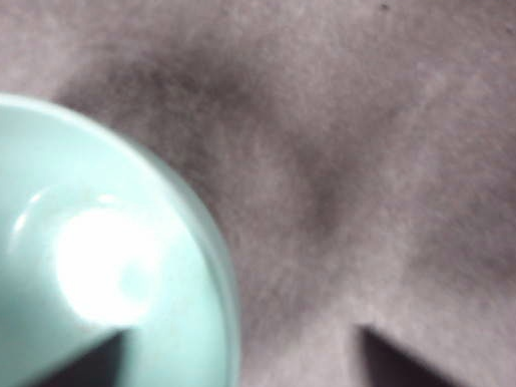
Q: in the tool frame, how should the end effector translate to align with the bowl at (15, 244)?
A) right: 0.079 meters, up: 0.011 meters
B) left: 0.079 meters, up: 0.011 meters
B
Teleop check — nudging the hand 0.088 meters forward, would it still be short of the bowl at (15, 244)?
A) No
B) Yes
A
